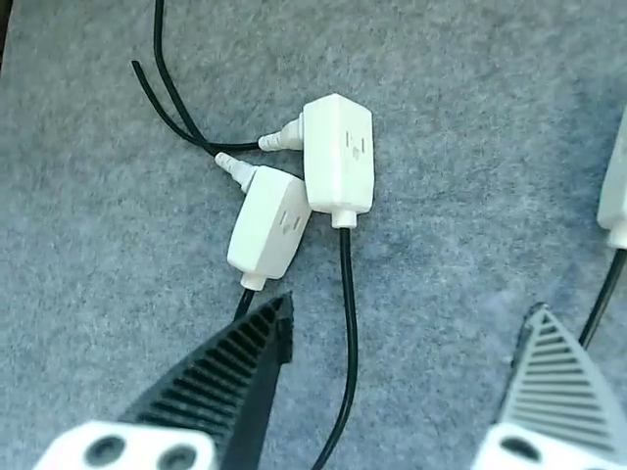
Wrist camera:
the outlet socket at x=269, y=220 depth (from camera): 186 millimeters.
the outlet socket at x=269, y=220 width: 31 millimeters.
